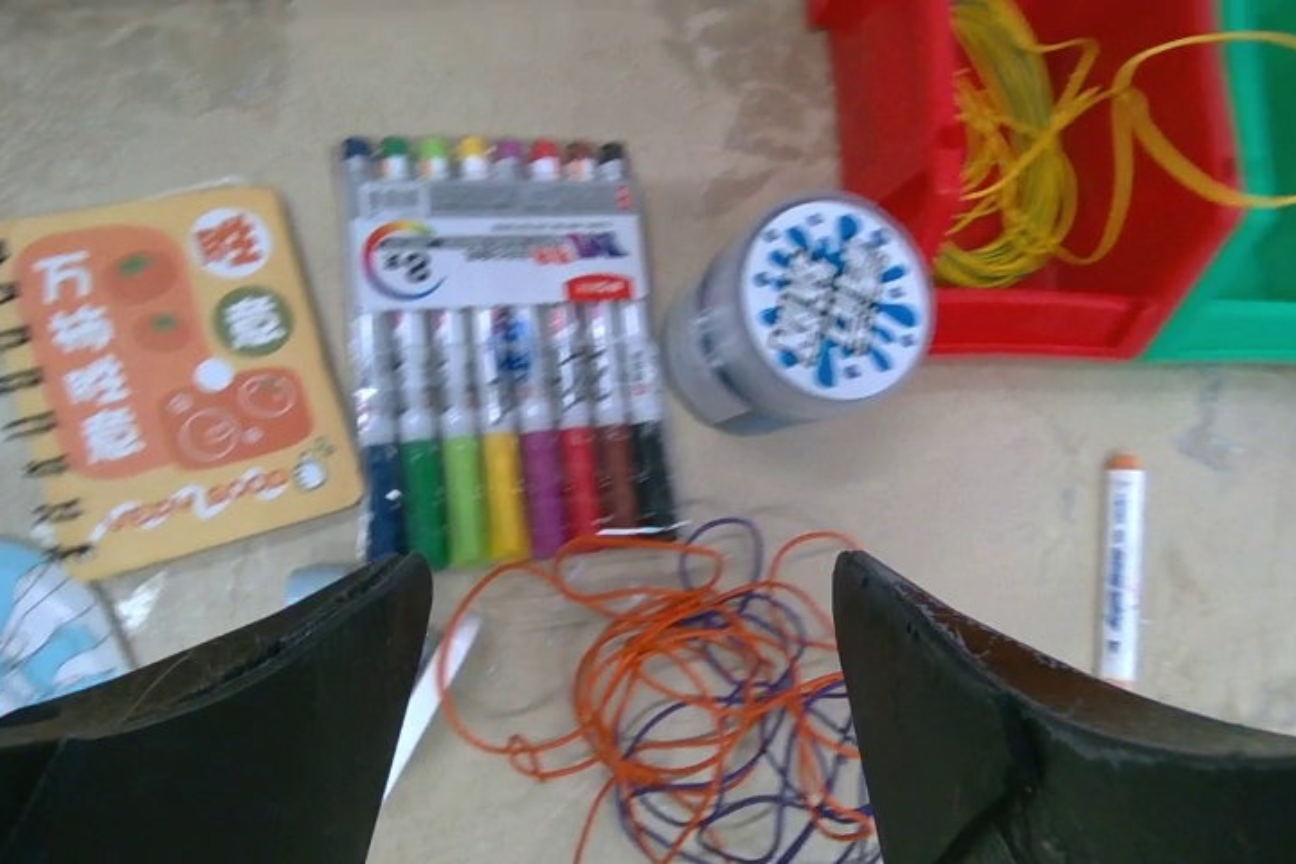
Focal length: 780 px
Could you tell me the width of the marker pack @ <512, 414>? [inches] No need to be exact. From the image, the width of the marker pack @ <512, 414> is estimated at 4 inches.
camera to the marker pack @ <512, 414> distance pls
[inches] No need to be exact. The depth of the marker pack @ <512, 414> is 10 inches.
The marker pack @ <512, 414> — how long is it? [inches] No need to be exact. The estimated length of the marker pack @ <512, 414> is 5 inches.
